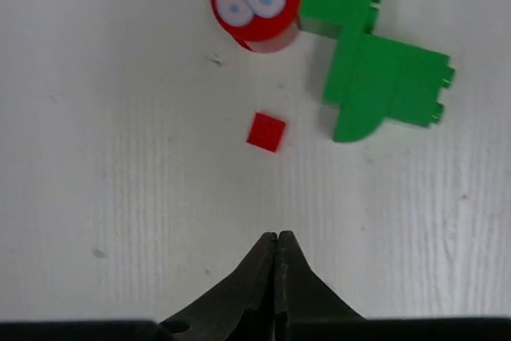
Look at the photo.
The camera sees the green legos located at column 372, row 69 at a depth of 18.8 centimetres.
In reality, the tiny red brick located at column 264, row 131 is 1.6 centimetres wide.
